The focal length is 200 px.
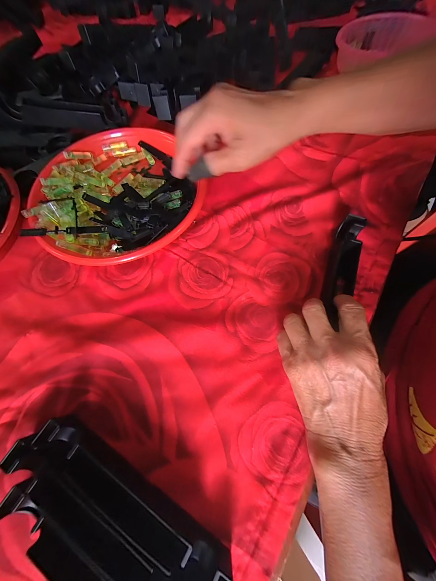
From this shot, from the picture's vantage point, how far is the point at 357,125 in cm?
21.4

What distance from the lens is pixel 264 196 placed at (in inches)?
12.12

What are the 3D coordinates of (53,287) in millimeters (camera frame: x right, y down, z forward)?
(-220, -4, 272)

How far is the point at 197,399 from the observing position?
0.707 ft

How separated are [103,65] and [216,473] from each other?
678mm

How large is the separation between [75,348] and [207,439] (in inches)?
6.97

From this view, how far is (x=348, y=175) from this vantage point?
0.320 meters

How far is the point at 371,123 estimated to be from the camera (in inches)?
8.41

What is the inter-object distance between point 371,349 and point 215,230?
0.225m

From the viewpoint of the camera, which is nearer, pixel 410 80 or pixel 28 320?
pixel 410 80

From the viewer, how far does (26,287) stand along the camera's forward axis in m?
0.272

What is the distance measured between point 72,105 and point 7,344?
393 millimetres

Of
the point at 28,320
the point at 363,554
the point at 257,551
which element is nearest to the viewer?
the point at 363,554

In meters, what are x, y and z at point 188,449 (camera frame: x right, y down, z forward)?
(-0.029, 0.158, 0.202)

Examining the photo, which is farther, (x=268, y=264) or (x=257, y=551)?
(x=268, y=264)

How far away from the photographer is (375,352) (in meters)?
0.169

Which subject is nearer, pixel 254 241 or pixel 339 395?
pixel 339 395

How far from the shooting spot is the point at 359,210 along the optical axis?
0.292 metres

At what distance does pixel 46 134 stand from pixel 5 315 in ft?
1.032

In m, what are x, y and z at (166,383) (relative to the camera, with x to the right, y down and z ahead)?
(-0.058, 0.104, 0.226)

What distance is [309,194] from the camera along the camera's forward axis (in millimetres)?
307

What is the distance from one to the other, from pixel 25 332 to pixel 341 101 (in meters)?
0.426

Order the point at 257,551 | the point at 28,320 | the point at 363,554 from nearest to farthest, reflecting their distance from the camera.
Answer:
the point at 363,554 < the point at 257,551 < the point at 28,320
